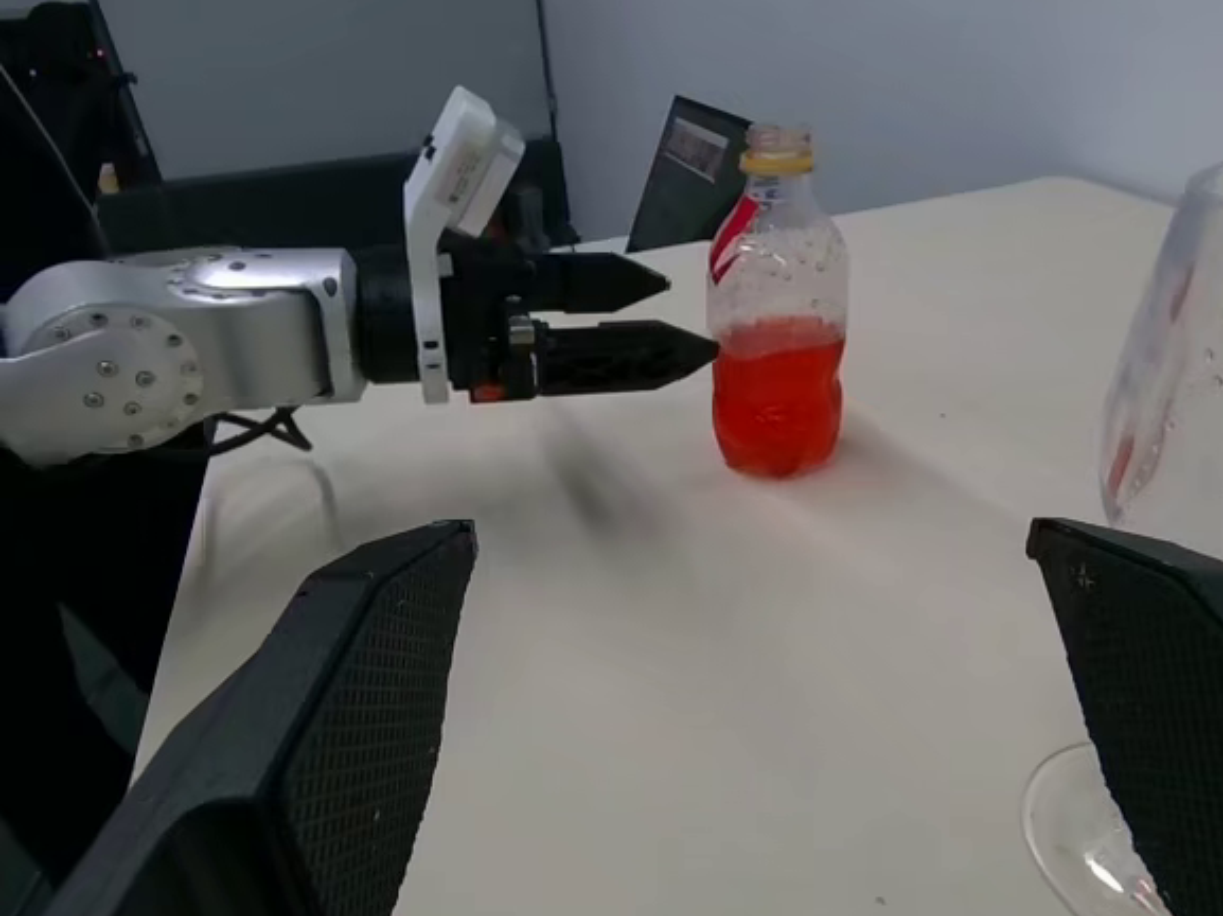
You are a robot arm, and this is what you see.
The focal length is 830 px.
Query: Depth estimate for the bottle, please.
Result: 37.0 cm
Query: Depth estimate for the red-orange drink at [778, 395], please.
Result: 39.5 cm
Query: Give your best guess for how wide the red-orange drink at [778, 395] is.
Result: 6.1 cm
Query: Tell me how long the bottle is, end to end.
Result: 16.1 cm
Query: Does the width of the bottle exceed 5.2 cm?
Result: Yes
